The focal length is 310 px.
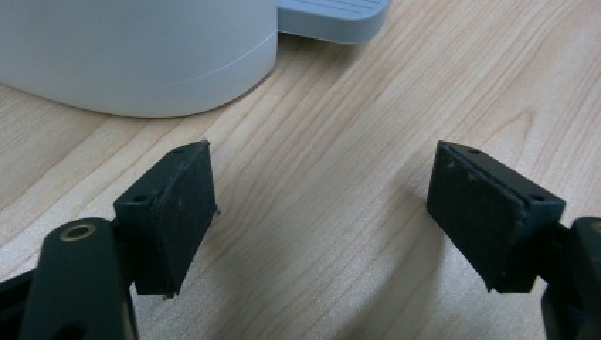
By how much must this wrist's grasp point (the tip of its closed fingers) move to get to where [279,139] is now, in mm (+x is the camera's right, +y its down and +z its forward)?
(-18, -18, 0)

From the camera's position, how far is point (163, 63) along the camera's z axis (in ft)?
0.297

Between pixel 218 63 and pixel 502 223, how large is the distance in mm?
87

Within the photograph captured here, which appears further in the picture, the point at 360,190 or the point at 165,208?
the point at 360,190

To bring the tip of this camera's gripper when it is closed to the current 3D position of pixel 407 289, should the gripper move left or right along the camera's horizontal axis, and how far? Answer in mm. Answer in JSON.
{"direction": "right", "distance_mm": 22}

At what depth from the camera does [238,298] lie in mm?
90

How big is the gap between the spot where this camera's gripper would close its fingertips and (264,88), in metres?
0.047

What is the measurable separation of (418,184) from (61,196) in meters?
0.122

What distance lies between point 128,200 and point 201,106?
0.055 m

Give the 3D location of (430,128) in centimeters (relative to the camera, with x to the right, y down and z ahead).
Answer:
(5.0, -1.6, 11.6)

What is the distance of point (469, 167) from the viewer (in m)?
0.071

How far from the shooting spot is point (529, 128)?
11.6cm

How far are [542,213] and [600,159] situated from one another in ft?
0.281

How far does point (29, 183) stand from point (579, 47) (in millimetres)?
226

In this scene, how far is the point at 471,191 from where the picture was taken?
0.071 meters

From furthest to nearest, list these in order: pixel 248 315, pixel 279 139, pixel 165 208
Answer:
pixel 279 139
pixel 248 315
pixel 165 208

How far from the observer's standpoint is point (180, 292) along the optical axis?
0.091 meters

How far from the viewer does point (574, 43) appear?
135mm

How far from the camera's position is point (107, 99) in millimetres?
104

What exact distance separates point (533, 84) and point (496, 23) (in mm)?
36

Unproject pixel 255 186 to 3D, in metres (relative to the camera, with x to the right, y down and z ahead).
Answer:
(-0.015, 0.006, 0.105)

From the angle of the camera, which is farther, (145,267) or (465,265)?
(465,265)

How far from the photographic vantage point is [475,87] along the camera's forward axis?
0.124 m

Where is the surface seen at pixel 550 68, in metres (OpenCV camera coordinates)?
(0.106, -0.043, 0.129)

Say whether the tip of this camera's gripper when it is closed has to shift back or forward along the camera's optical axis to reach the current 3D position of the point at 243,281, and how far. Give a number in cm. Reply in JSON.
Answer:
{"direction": "back", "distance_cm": 2.1}

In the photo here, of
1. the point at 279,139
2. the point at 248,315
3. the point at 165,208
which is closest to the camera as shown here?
the point at 165,208
